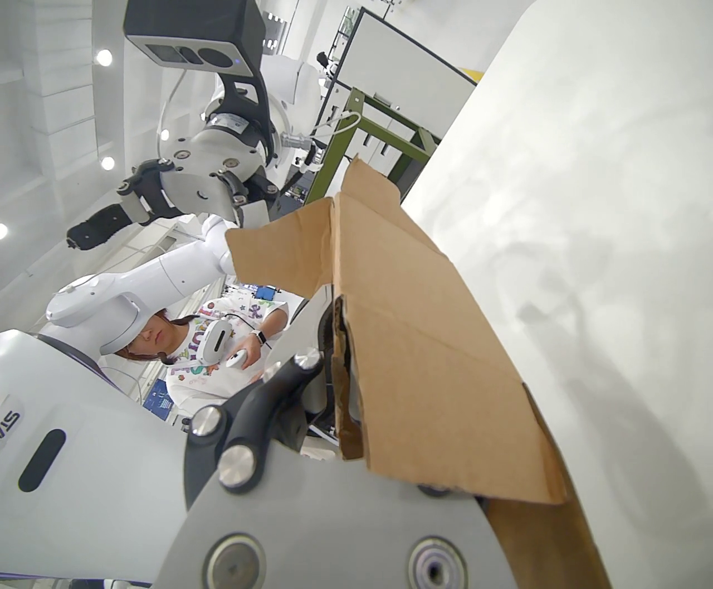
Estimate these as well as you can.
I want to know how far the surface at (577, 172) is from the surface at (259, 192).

approx. 27 cm

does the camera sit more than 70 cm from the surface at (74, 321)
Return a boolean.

false

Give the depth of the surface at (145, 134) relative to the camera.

approx. 418 cm

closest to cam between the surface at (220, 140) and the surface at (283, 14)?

the surface at (220, 140)

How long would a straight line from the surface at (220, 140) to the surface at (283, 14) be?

approx. 622 cm

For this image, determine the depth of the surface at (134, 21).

approx. 12 cm

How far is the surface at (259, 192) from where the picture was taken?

approx. 20 cm

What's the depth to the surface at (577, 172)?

approx. 22 cm

